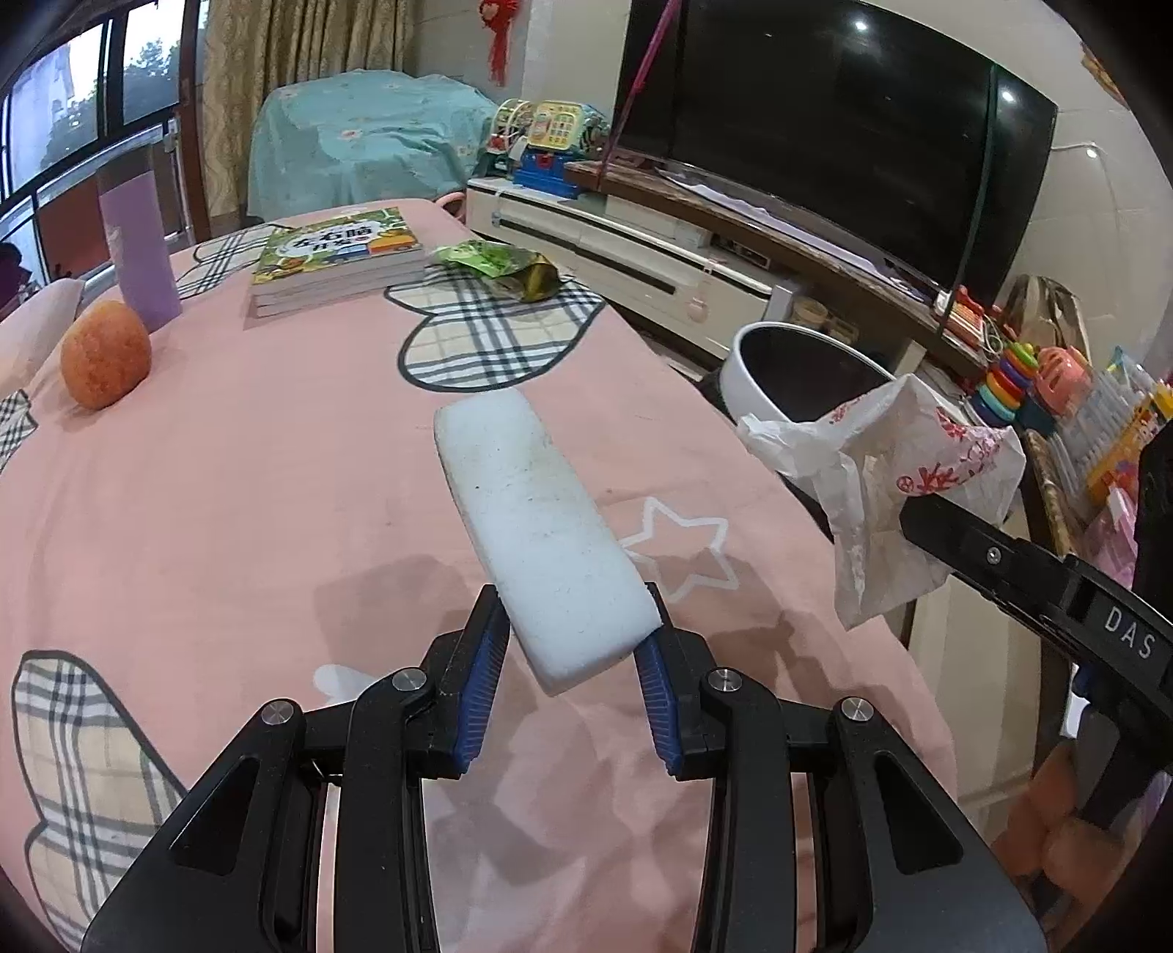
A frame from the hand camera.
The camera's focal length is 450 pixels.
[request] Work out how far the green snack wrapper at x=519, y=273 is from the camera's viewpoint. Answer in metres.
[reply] approximately 0.322 m
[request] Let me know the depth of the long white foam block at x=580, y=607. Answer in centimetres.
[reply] approximately 8.9 cm
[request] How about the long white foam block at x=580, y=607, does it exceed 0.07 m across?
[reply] no
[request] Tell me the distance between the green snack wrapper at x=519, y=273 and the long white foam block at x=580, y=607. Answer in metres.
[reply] approximately 0.300 m
